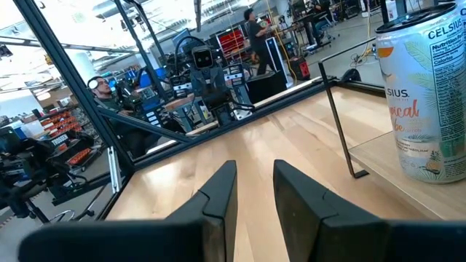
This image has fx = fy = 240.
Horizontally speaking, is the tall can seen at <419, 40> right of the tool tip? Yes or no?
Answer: Yes
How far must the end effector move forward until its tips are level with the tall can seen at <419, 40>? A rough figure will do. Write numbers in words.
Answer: Ten centimetres
